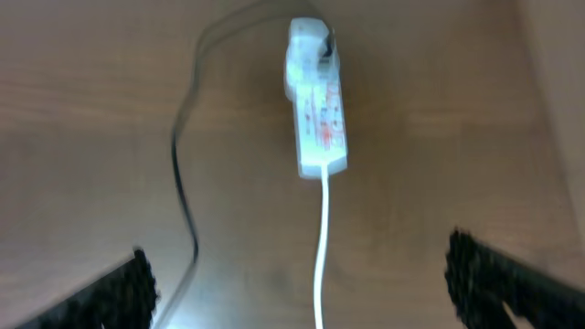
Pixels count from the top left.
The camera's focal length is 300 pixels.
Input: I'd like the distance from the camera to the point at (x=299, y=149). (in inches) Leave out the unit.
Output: 15.3
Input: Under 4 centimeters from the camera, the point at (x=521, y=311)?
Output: No.
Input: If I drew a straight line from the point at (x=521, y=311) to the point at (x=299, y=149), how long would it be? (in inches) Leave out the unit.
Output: 13.1
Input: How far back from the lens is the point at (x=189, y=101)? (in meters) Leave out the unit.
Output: 0.392
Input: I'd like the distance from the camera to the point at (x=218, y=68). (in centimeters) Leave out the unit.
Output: 40.9
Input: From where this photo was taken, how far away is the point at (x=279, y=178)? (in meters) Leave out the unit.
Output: 0.393
